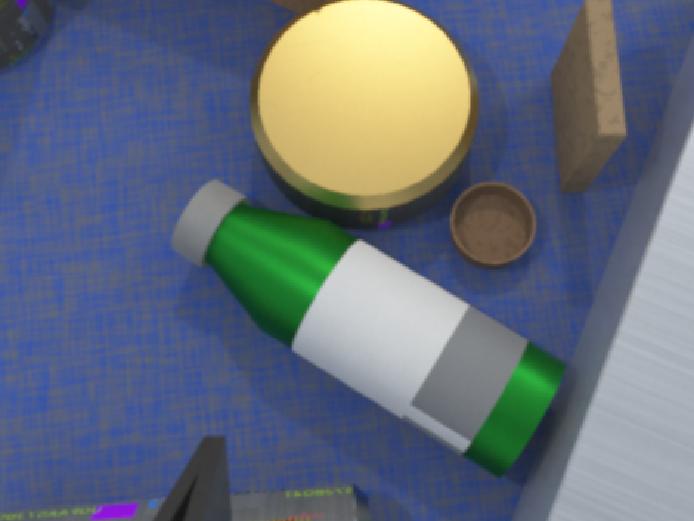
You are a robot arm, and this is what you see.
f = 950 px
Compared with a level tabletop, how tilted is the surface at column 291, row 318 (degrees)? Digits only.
43
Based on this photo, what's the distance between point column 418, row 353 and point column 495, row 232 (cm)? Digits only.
7.5
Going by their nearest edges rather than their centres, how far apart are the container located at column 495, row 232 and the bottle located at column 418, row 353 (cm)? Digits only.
2.0
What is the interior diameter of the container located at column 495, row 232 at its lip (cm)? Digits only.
3.0
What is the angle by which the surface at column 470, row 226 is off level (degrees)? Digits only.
0
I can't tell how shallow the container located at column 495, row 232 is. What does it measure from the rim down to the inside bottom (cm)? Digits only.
1.0
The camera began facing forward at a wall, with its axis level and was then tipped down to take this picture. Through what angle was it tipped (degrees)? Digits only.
76
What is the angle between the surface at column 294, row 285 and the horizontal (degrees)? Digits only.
16
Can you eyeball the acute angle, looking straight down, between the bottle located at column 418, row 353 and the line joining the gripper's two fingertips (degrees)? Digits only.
32
